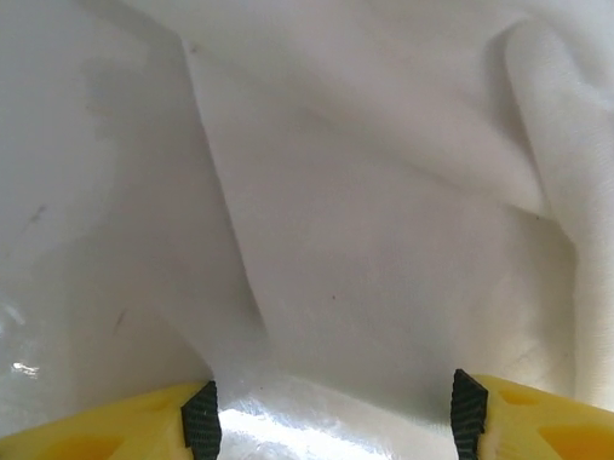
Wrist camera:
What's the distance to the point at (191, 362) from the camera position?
9.1 cm

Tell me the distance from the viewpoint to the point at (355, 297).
9.5 cm

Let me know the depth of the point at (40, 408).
8.7 cm

